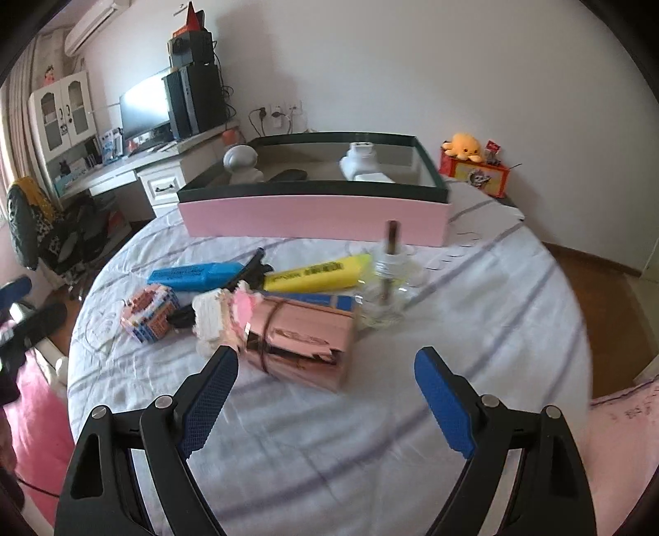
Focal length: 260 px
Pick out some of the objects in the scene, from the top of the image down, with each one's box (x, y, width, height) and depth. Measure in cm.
1. black speaker: [178, 63, 50, 71]; 92.7 cm
2. black speaker: [163, 71, 30, 69]; 88.6 cm
3. pink box: [178, 132, 273, 115]; 21.6 cm
4. orange plush toy: [442, 133, 41, 30]; 90.2 cm
5. yellow tube: [264, 254, 107, 39]; 18.8 cm
6. blue highlighter: [148, 262, 95, 30]; 19.4 cm

